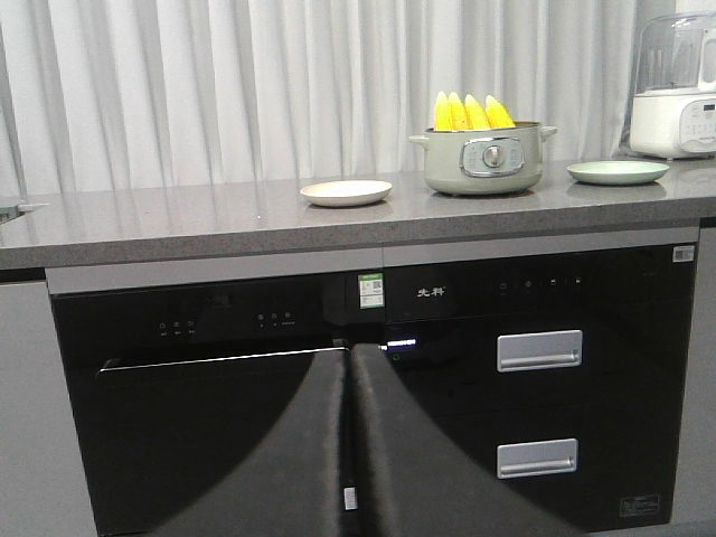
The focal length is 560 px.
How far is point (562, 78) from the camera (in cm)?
157.3
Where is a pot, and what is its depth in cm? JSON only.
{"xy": [496, 161], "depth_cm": 106.2}
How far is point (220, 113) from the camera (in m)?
1.53
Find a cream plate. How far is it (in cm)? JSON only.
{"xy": [339, 198], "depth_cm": 109.0}
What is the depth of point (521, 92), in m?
1.57
